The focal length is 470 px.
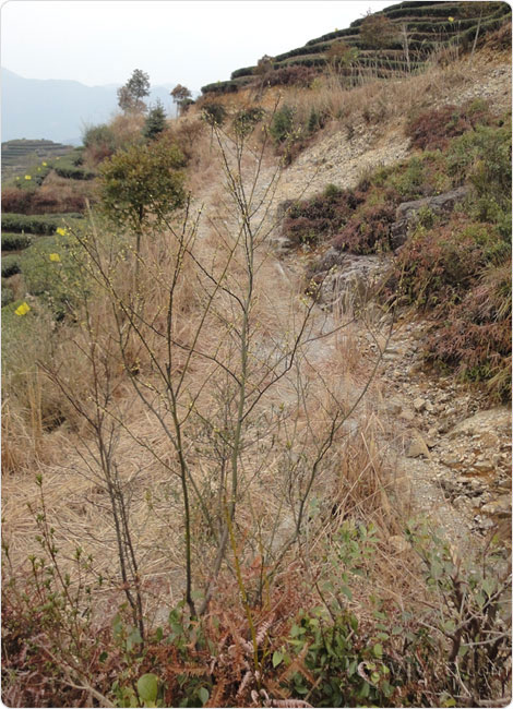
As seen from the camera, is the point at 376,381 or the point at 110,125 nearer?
the point at 376,381

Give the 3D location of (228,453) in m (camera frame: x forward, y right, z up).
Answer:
(1.82, -0.11, -0.38)

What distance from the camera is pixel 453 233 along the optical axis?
393 centimetres

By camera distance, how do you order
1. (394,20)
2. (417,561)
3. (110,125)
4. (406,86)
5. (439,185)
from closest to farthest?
1. (417,561)
2. (439,185)
3. (406,86)
4. (394,20)
5. (110,125)

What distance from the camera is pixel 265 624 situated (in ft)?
3.44

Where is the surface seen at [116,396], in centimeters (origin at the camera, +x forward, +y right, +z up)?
(323, -96, -29)

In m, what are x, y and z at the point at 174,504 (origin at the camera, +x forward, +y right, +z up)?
(2.26, -0.39, -0.72)

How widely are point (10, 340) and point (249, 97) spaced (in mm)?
10238

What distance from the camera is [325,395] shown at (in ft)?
9.18

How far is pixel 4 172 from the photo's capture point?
16.8m

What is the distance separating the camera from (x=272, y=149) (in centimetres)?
1009

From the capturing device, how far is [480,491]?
7.30ft

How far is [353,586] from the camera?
5.07 feet

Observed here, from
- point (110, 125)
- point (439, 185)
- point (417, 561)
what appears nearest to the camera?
point (417, 561)

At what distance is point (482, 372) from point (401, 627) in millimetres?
2096

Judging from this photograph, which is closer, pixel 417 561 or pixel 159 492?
pixel 417 561

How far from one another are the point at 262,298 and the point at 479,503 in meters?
2.80

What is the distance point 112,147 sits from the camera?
14023mm

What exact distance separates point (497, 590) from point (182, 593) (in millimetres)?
1045

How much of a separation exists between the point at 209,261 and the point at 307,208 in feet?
5.61

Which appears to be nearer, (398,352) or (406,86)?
(398,352)

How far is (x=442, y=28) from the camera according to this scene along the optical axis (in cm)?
1016

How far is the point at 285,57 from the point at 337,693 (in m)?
17.3
